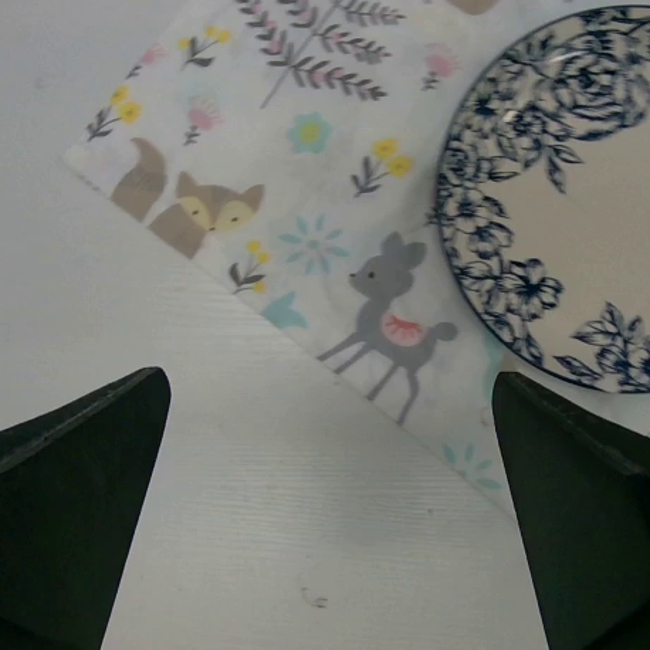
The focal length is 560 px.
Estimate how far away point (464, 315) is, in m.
0.324
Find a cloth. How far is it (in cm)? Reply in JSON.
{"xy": [268, 138], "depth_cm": 33.4}
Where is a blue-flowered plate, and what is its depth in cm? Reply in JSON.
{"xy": [622, 210], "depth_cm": 31.6}
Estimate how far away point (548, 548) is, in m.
0.109
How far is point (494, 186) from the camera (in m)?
0.321
